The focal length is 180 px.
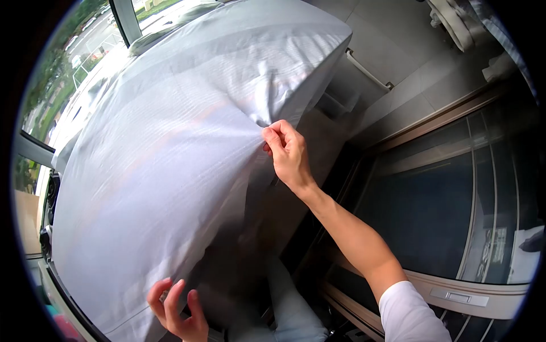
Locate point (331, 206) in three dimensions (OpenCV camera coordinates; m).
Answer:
(0.079, 0.043, 0.275)

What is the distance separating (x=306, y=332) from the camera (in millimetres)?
423

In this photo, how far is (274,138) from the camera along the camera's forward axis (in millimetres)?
281

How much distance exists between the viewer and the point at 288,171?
0.876 ft

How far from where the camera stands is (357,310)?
21.06 inches

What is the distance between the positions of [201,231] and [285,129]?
225 millimetres

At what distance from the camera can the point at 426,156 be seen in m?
0.862

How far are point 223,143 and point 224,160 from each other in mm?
31

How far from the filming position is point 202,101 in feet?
0.970

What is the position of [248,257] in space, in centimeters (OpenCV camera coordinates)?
(-24.0, 53.7, 112.0)

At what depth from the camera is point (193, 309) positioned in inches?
7.13

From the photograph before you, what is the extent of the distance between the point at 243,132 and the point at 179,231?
20.4 centimetres

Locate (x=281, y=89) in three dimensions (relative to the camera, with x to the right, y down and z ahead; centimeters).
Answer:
(-0.2, -20.1, 35.4)

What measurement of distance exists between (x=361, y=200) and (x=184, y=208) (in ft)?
3.313

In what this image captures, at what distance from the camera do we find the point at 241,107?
0.340m

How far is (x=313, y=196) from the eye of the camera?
273mm
